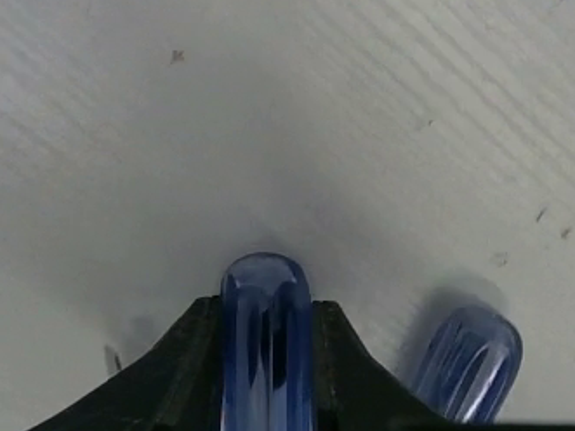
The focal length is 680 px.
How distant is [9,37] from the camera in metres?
0.136

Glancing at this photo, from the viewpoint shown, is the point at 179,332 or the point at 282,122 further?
the point at 282,122

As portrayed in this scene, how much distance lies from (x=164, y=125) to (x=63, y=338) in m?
0.056

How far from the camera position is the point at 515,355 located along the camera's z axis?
158 mm

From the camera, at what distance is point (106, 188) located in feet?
0.481

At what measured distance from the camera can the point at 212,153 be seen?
0.145 metres

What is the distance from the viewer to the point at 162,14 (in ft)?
0.446

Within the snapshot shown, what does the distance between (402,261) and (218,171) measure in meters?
0.047

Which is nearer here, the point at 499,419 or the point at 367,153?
the point at 367,153

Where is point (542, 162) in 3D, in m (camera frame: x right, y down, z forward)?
(0.057, -0.012, 0.150)

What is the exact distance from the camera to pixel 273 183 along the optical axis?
0.148m

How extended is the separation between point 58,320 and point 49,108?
0.049m

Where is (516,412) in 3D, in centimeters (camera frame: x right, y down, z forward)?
(5.9, 5.0, 17.0)

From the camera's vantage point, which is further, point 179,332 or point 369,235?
point 369,235

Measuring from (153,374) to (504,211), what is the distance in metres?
0.091

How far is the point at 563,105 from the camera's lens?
0.146m

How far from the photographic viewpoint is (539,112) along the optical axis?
0.146 metres

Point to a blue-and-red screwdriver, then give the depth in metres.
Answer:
[268, 377], 0.142 metres
